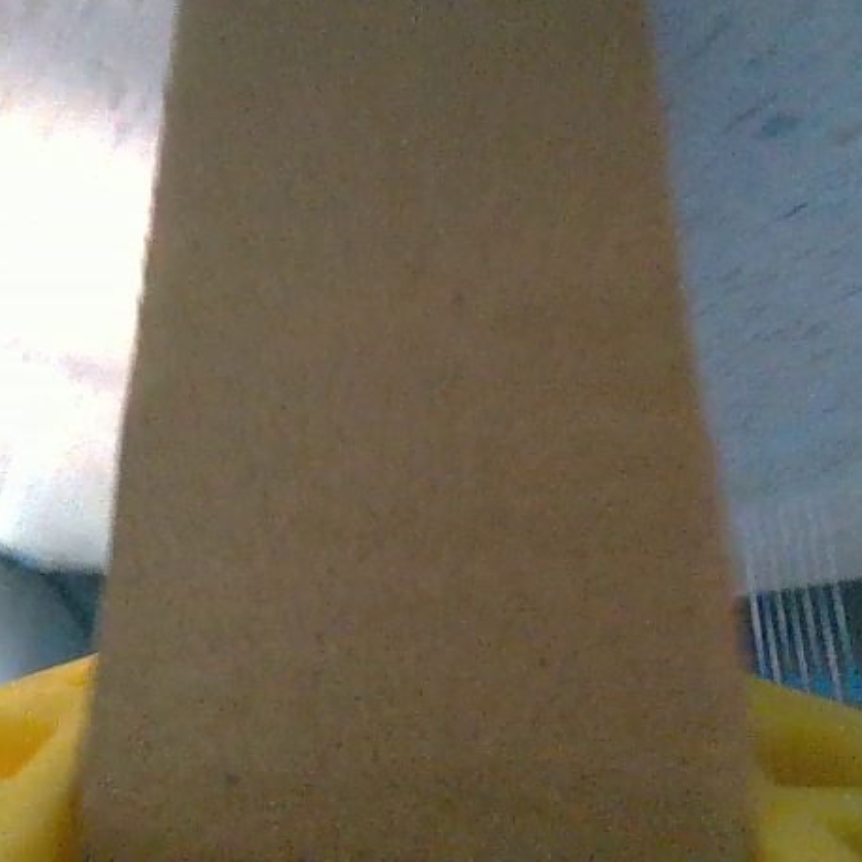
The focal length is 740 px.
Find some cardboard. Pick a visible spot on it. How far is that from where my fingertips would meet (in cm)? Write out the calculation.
Where the fingertips would meet: pixel (394, 678), depth ≈ 9.3 cm
Cardboard: pixel (419, 598), depth ≈ 6.1 cm
Ahead = object depth - fingertip depth = 6.1 - 9.3 = -3.2 cm
Right of the fingertips ≈ 0.2 cm
Down from the fingertips ≈ -1.8 cm
Distance = √(ahead² + right² + down²) = √((-3.2)² + 0.2² + (-1.8)²) = 3.7 cm
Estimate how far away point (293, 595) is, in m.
0.061
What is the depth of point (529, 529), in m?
0.062
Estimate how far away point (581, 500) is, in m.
0.062
